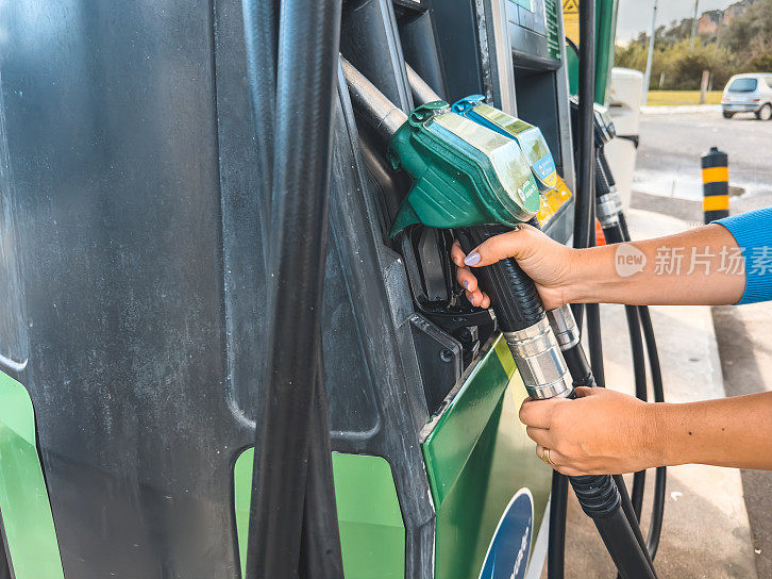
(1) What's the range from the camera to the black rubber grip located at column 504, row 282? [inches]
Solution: 35.2 inches.
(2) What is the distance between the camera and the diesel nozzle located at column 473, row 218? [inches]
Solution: 32.1 inches.
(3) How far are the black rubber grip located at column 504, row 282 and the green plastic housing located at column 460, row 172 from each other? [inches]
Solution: 5.4 inches.
